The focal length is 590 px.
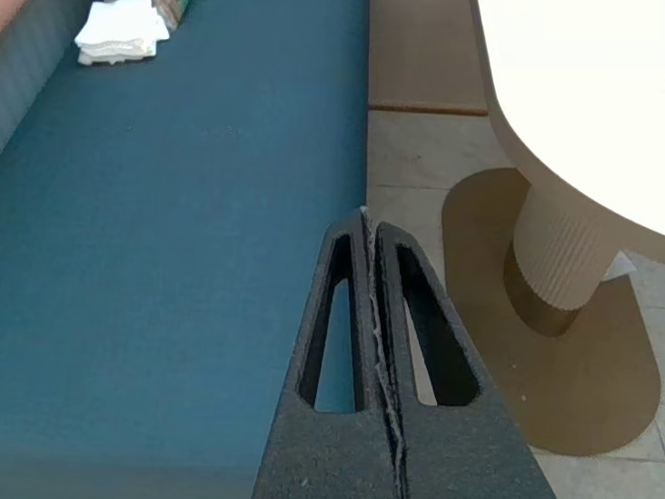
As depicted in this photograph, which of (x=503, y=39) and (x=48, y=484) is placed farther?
(x=48, y=484)

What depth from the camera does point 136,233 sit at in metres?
0.727

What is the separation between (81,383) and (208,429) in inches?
5.65

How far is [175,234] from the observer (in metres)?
0.727

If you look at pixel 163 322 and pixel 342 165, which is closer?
pixel 163 322

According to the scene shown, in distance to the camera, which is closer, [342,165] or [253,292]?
[253,292]

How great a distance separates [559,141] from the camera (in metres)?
0.400

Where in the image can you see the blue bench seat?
(137, 240)

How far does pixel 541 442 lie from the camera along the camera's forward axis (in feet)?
3.323

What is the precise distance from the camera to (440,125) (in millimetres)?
1636

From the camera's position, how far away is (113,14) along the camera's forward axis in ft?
3.322

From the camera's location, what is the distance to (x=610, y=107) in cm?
42.8

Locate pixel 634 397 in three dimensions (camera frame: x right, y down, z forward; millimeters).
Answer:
(541, 265, 1072)

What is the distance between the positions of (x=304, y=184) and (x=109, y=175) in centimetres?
26.5

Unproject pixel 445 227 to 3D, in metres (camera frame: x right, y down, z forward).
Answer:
(0.253, -0.050, 1.339)

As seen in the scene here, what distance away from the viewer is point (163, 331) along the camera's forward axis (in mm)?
635

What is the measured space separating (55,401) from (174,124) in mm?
450

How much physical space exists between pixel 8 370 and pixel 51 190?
27.0 cm
